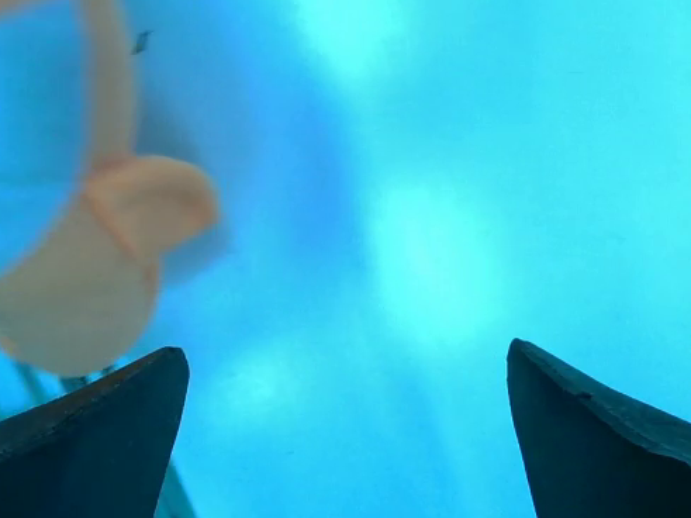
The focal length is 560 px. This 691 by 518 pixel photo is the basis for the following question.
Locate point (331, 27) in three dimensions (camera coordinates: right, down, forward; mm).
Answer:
(-7, -120, 294)

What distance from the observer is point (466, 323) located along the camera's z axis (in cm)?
32.3

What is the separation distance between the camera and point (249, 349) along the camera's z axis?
32.0 centimetres

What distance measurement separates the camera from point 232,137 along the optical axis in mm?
301

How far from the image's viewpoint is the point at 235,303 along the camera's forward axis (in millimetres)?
316

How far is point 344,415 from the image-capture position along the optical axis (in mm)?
329

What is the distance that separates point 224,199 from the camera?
1.004 ft

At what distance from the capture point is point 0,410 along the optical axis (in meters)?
0.320

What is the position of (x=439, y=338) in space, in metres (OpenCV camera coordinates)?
(0.055, 0.047, 0.324)

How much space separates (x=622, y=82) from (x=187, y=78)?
23.5cm

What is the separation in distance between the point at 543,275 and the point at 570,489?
235 millimetres

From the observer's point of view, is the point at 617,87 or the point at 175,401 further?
the point at 617,87

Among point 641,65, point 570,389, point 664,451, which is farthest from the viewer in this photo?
point 641,65

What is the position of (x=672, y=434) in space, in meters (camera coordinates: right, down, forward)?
(0.049, 0.026, 0.080)

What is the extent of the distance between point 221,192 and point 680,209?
263mm

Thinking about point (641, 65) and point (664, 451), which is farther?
point (641, 65)

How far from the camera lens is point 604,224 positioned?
0.317 m

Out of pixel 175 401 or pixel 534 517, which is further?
pixel 534 517

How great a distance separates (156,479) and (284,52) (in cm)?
23.1

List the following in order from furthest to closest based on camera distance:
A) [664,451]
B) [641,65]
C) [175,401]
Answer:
1. [641,65]
2. [175,401]
3. [664,451]

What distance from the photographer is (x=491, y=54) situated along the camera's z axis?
300 mm

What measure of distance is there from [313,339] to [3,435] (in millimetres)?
236

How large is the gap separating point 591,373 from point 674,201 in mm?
112
